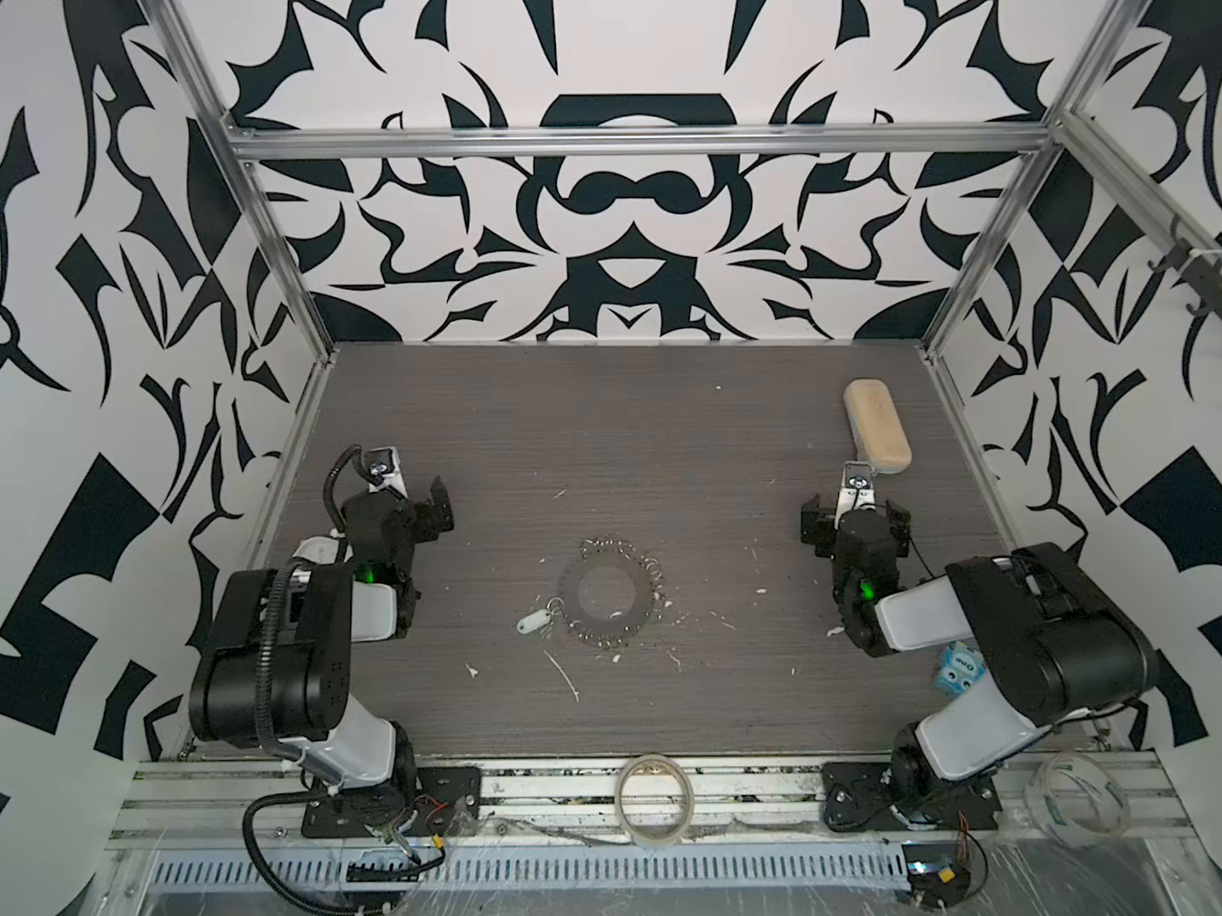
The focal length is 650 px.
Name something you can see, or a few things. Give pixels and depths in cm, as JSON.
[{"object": "mint green key tag", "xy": [529, 622], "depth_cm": 89.2}, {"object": "clear tape roll", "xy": [1043, 815], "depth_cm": 72.9}, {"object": "black corrugated cable conduit", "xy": [265, 641], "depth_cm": 43.1}, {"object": "small electronics board", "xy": [933, 865], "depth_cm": 73.7}, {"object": "beige sponge block", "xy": [880, 438], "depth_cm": 105.9}, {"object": "white slotted cable duct", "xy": [438, 867], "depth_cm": 71.6}]
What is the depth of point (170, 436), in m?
0.86
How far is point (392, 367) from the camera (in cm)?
122.1
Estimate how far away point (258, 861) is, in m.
0.68
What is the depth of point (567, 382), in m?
1.24
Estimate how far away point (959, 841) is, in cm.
72.8
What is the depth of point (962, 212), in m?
1.05
